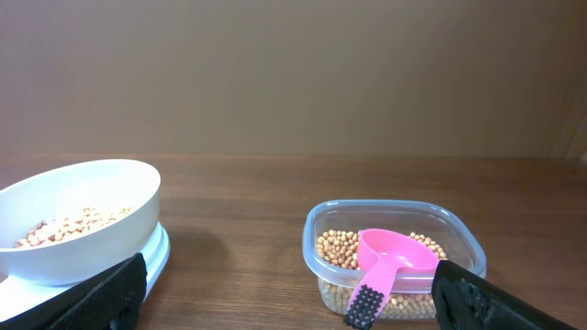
- range the surface at (x=371, y=306) to the surface at (x=167, y=265): 258 mm
- further back: the surface at (x=278, y=139) or the surface at (x=371, y=306): The surface at (x=278, y=139)
- distance from camera to the surface at (x=167, y=265): 354 mm
- the surface at (x=151, y=137) depth (from camera): 643 mm
- d(the surface at (x=151, y=137), the surface at (x=194, y=232)): 325 mm
- farther from viewpoint the surface at (x=194, y=232) vs the surface at (x=105, y=106): The surface at (x=105, y=106)
